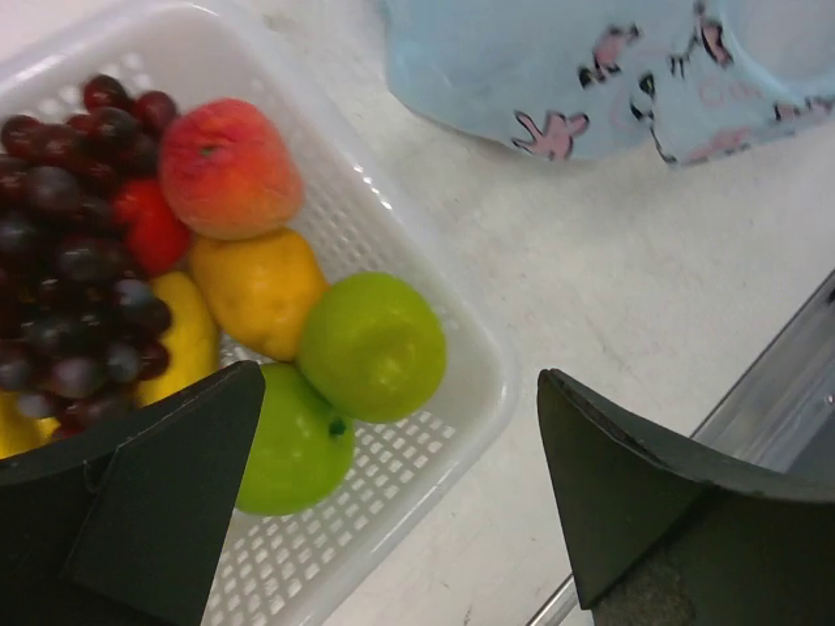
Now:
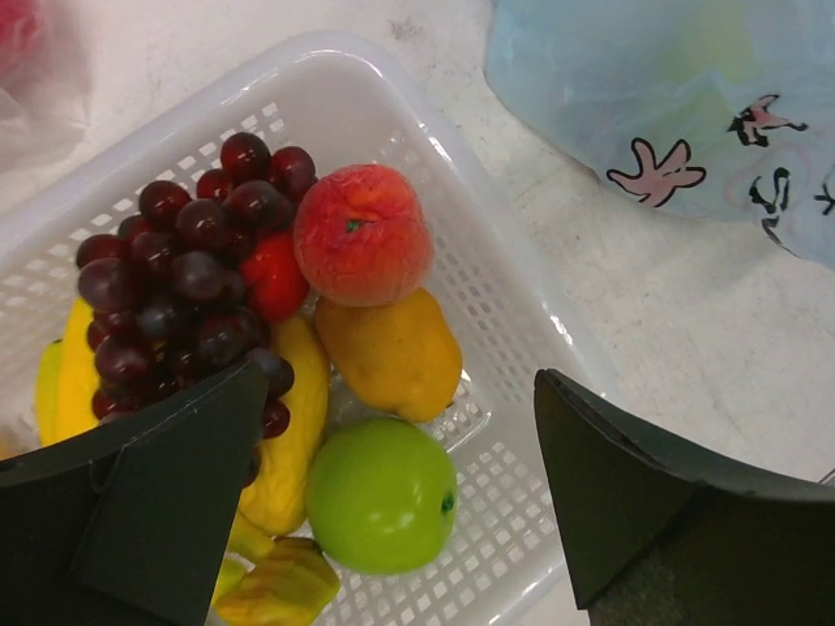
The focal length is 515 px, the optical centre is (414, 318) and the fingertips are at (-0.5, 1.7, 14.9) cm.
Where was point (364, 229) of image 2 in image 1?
[216, 153]
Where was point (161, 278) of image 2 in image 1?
[17, 198]
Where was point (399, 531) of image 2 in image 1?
[288, 461]
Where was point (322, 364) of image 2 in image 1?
[205, 314]
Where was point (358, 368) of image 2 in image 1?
[225, 299]
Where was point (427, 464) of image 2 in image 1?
[309, 395]
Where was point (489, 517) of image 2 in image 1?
[384, 454]
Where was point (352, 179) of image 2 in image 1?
[204, 109]
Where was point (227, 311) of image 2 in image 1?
[90, 234]
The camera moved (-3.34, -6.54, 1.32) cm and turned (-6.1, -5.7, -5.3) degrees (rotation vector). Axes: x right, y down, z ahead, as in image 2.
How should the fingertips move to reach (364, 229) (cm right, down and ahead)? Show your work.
Match in image 1: (216, 153)
Lens distortion: small
With the camera's turn undone = (216, 153) rotated by (6.1, 5.7, 5.3) degrees = (284, 81)
Disparity in y = 81 − 229 = -148 px
Pixels from centre = 81 − 318 = -237 px
Depth = (focal length × move down − pixels from centre × move ahead) / disparity = (515 × (-6.54) − (-237) × 1.32) / (-148) = (-3368.1 − (-312.84)) / (-148) = -3055.26 / (-148) = 20.6 cm
Right of the camera = (x − centre x) × depth / focal length = (364 − 414) × 20.6 / 515 = -2.0 cm
Down from the camera = (y − centre y) × depth / focal length = (229 − 318) × 20.6 / 515 = -3.6 cm
Offset = (right, down, depth) − fingertips = (-2.0, -3.6, 20.6) − (-0.5, 1.7, 14.9) = (-1.5, -5.3, 5.7) cm
Would closing now pinch that exact spot? no
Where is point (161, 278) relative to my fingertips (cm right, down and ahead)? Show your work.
Match in image 1: (17, 198)
Lens distortion: small
With the camera's turn undone = (17, 198) rotated by (6.1, 5.7, 5.3) degrees = (96, 116)
Disparity in y = 116 − 278 = -162 px
Pixels from centre = 116 − 318 = -202 px
Depth = (focal length × move down − pixels from centre × move ahead) / disparity = (515 × (-6.54) − (-202) × 1.32) / (-162) = (-3368.1 − (-266.64)) / (-162) = -3101.46 / (-162) = 19.1 cm
Right of the camera = (x − centre x) × depth / focal length = (161 − 414) × 19.1 / 515 = -9.4 cm
Down from the camera = (y − centre y) × depth / focal length = (278 − 318) × 19.1 / 515 = -1.5 cm
Offset = (right, down, depth) − fingertips = (-9.4, -1.5, 19.1) − (-0.5, 1.7, 14.9) = (-8.9, -3.2, 4.2) cm
Would closing now pinch that exact spot? no
